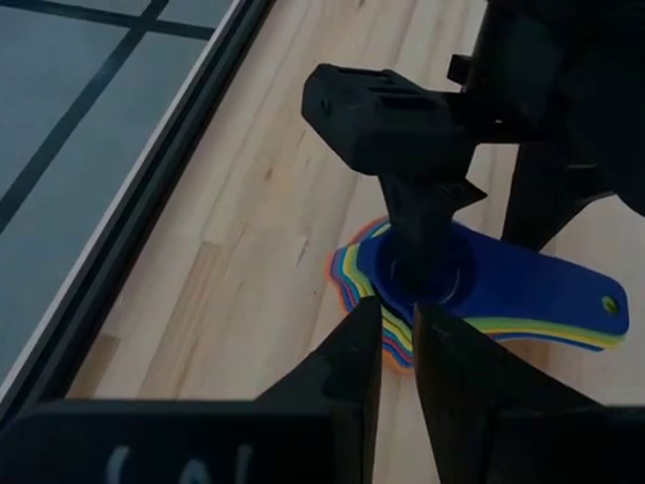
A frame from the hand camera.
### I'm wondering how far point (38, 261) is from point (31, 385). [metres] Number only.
1.337

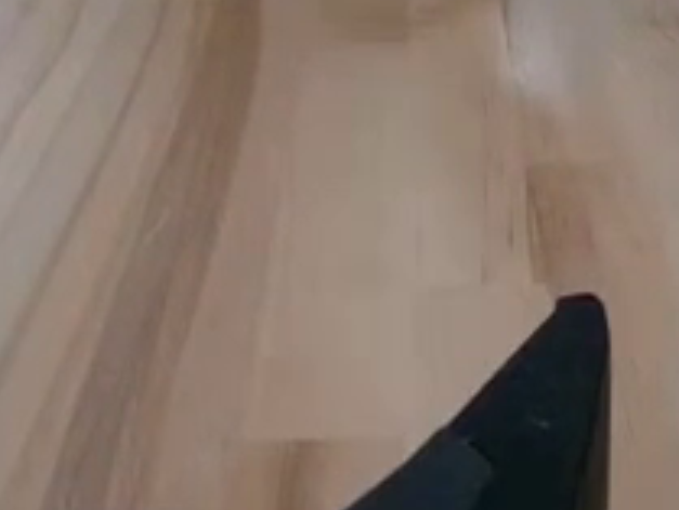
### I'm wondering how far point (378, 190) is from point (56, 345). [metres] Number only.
0.124

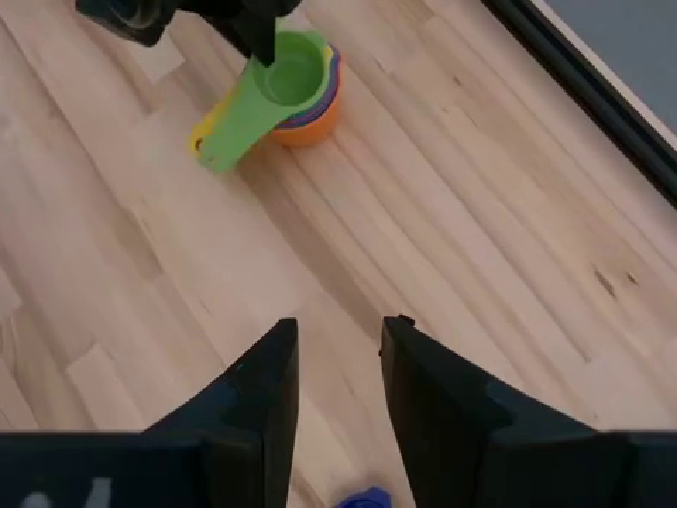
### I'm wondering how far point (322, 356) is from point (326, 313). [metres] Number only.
0.037

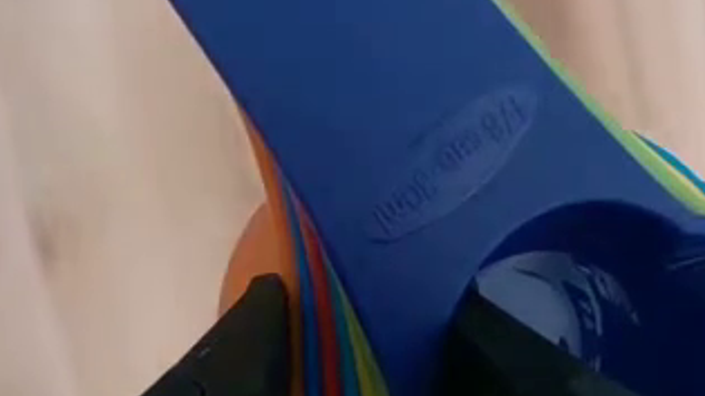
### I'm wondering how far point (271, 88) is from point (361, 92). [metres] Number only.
0.011

